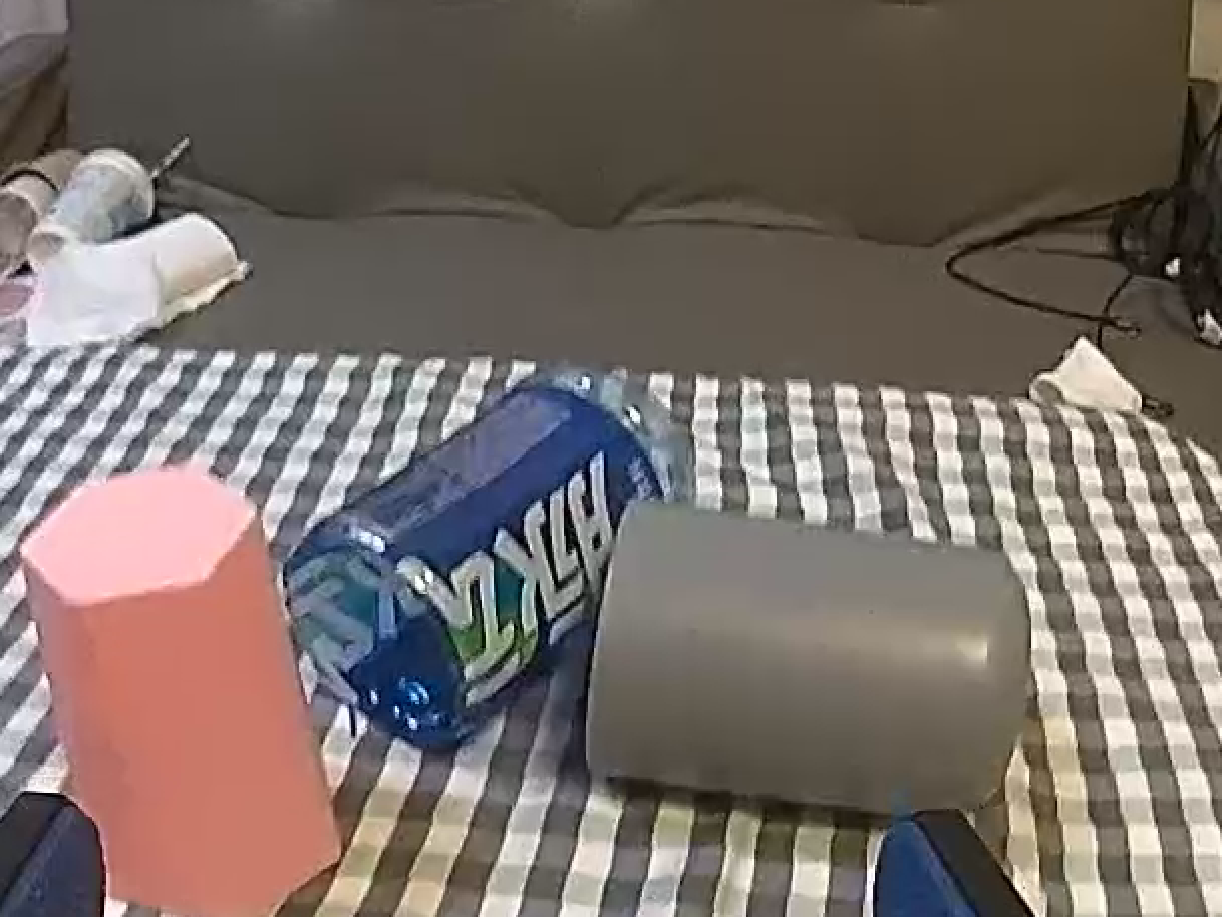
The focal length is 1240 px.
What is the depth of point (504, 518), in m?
0.312
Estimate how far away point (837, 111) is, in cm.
109.8
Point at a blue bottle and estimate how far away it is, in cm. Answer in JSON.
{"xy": [444, 592], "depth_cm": 29.3}
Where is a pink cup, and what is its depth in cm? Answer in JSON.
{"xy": [153, 600], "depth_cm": 23.9}
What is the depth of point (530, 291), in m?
1.049
